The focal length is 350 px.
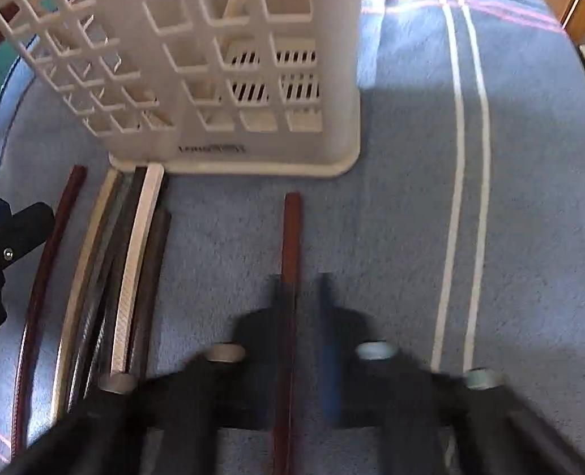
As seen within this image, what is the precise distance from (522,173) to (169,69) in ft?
0.521

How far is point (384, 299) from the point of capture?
135mm

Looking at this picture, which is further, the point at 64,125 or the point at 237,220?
the point at 64,125

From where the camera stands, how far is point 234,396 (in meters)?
0.076

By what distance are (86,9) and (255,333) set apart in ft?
0.363

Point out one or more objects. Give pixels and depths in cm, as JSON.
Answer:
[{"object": "reddish chopstick", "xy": [289, 259], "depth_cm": 14.4}]

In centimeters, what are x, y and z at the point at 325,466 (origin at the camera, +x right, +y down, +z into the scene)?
(1.2, 8.9, 11.4)

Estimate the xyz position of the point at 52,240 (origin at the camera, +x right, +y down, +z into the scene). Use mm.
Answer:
(-132, 6, 160)

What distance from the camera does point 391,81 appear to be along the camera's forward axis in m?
0.168

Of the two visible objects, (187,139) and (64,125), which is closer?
(187,139)

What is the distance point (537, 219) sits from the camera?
0.130 meters

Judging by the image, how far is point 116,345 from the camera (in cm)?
13.4

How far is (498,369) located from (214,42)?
0.517 feet

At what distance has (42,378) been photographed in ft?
0.448

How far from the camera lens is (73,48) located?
94mm

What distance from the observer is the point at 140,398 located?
75mm

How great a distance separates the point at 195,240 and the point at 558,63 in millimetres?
237
